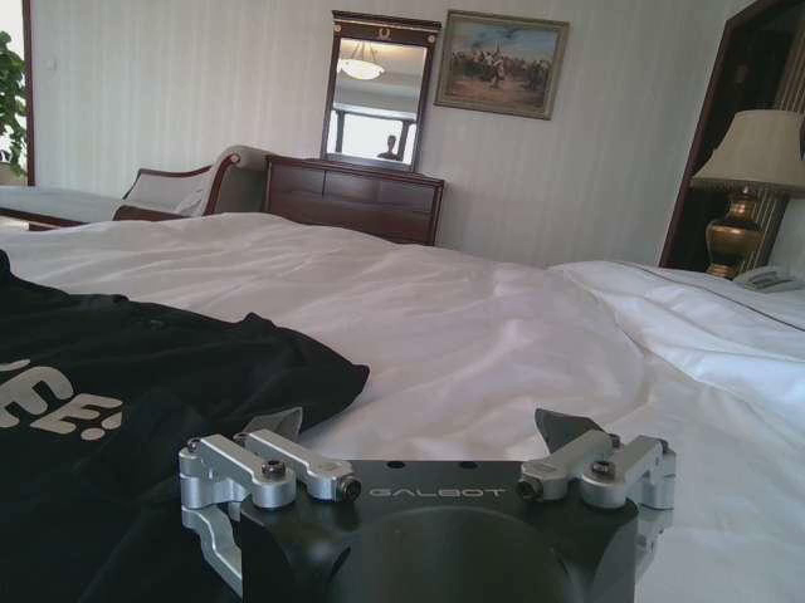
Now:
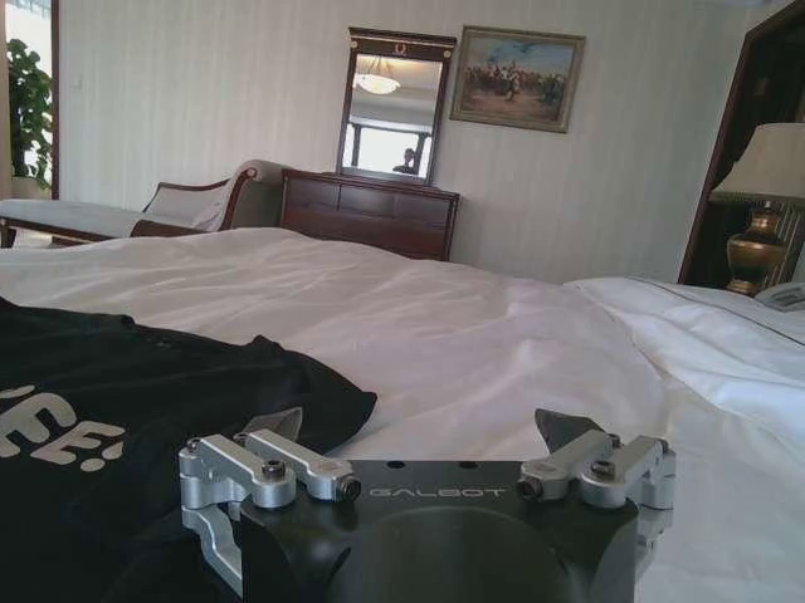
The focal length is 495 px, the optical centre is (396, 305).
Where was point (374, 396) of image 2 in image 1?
[366, 369]
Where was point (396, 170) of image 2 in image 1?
[381, 156]
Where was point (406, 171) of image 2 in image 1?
[391, 158]
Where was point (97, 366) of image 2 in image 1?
[91, 342]
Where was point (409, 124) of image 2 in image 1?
[393, 111]
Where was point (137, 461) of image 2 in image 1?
[137, 430]
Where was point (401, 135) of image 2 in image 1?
[385, 121]
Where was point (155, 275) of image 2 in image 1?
[142, 257]
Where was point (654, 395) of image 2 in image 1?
[636, 369]
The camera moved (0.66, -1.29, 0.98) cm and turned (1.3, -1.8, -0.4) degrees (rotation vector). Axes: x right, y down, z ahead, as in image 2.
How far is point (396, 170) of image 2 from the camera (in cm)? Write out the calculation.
Match in image 1: (381, 156)
Lens distortion: small
Corrected for the turn = (381, 156) rotated by (-1.3, 1.8, 0.4) degrees = (398, 168)
Disparity in x = 398 − 396 = 2 px, too small to triangulate
Depth by eye ≈ 355.4 cm
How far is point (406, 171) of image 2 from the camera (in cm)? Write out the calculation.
Match in image 1: (391, 158)
Lens distortion: small
Corrected for the turn = (391, 158) rotated by (-1.3, 1.8, 0.4) degrees = (408, 170)
Disparity in x = 408 − 406 = 2 px, too small to triangulate
Depth by eye ≈ 354.5 cm
